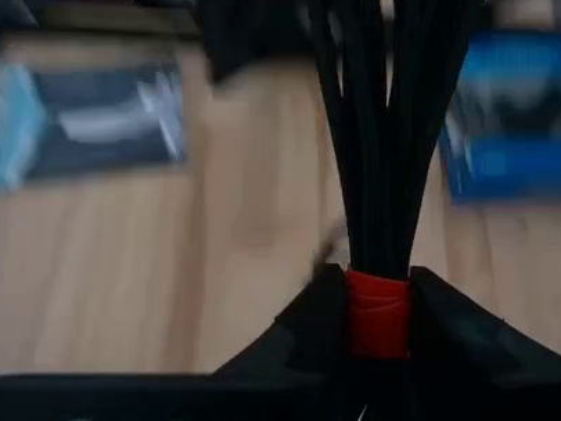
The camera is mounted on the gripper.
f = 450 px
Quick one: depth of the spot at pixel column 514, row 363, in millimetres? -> 59
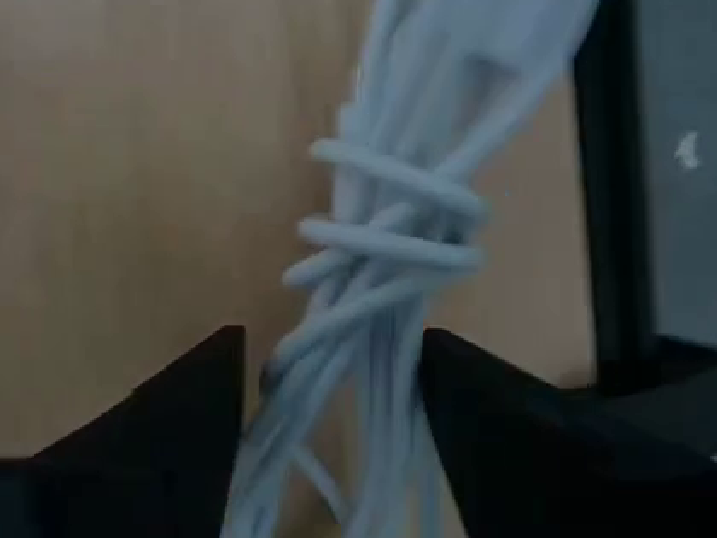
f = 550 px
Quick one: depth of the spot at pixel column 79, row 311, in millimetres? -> 119
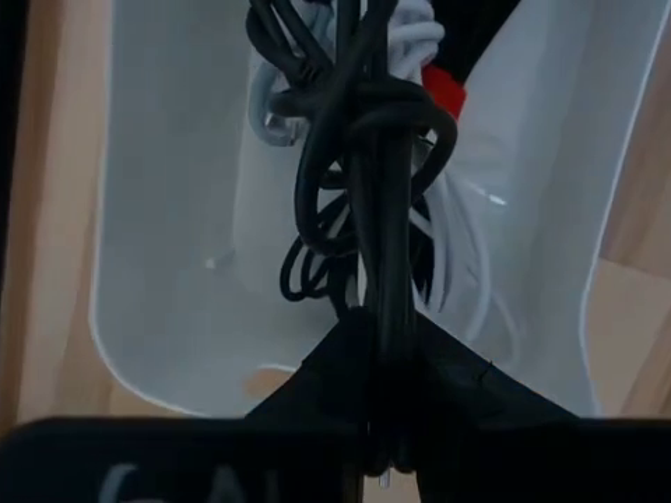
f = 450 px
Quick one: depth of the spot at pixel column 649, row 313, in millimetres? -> 181
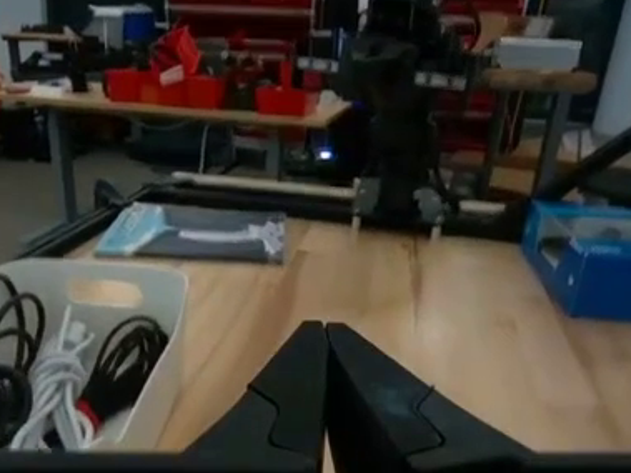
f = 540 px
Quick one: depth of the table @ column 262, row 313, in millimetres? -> 501
